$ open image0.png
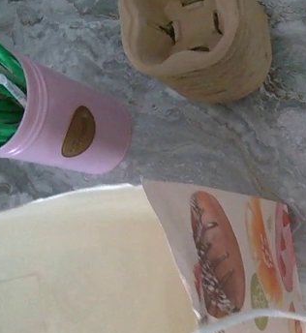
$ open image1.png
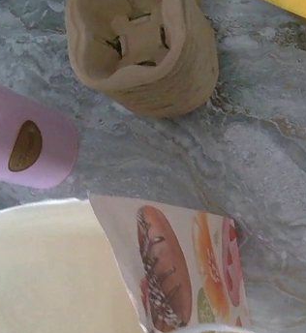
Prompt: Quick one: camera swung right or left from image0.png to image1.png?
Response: right

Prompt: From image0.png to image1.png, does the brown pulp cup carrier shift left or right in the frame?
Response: left

